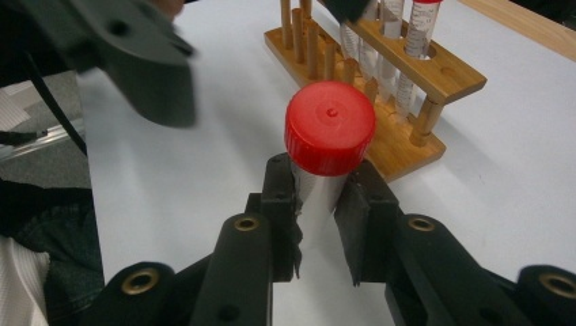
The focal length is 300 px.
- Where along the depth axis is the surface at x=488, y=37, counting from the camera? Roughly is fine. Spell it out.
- thirty-six centimetres
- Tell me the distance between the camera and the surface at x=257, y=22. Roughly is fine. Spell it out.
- forty-one centimetres
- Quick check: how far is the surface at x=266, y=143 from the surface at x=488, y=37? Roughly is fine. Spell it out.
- thirty-one centimetres
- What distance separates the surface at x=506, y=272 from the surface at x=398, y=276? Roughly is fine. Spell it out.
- nineteen centimetres
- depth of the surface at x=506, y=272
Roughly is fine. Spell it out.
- twenty centimetres
